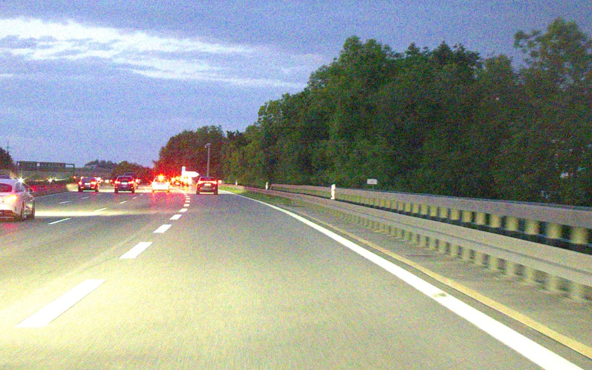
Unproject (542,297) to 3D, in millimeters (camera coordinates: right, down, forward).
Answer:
(3012, 1366, 17151)

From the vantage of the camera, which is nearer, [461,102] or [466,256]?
[466,256]

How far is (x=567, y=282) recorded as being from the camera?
57.0ft

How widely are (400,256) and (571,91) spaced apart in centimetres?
4581

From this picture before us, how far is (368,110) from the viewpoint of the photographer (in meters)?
79.3

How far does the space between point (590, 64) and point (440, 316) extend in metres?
61.2

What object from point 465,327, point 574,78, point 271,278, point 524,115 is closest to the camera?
point 465,327

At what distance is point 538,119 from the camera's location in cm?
7151

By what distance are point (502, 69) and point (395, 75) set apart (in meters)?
9.26

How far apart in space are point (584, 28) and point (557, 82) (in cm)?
510

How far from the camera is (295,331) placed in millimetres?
13858

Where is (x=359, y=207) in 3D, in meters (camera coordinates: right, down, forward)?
(1.98, 0.69, 43.19)

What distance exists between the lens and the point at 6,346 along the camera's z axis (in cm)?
1239

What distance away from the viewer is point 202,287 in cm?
1918

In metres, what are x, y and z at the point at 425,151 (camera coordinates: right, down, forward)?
(7.10, -1.83, 76.64)

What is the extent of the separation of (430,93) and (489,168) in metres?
5.37

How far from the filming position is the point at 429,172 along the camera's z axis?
7228 centimetres

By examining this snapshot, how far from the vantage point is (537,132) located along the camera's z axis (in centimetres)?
6918

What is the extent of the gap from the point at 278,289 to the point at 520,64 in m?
54.5

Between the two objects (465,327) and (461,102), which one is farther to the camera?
(461,102)

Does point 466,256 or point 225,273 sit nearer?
point 225,273

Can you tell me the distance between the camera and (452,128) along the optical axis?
244 feet

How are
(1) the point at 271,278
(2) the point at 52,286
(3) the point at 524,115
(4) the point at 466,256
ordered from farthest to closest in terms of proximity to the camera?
(3) the point at 524,115, (4) the point at 466,256, (1) the point at 271,278, (2) the point at 52,286
